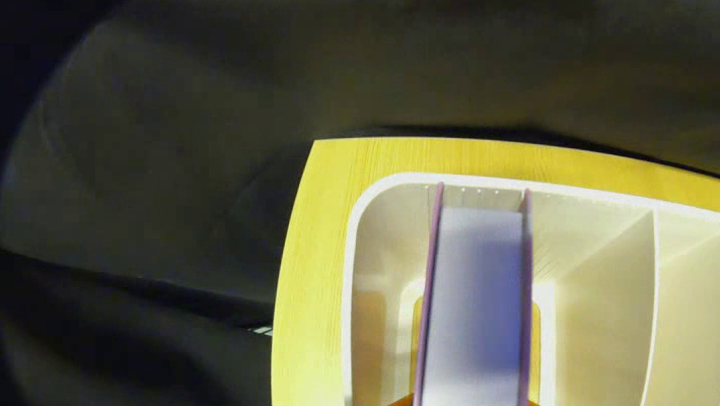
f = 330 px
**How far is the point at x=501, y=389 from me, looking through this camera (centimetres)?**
Close to 8.1 centimetres.

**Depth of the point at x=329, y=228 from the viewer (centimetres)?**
Its depth is about 35.1 centimetres.

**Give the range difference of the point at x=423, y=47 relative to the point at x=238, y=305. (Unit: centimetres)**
Just about -29.4 centimetres.

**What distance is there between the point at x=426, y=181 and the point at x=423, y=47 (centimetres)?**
Somewhere around 13.7 centimetres.

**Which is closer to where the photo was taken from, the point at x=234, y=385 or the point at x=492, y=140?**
The point at x=492, y=140, by the look of it.

